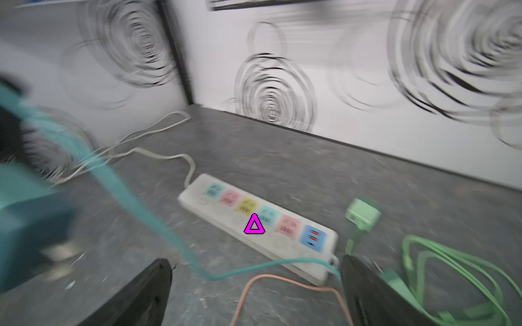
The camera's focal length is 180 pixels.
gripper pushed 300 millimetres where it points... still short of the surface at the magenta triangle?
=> no
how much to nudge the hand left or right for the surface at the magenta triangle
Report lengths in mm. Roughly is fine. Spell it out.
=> left by five millimetres
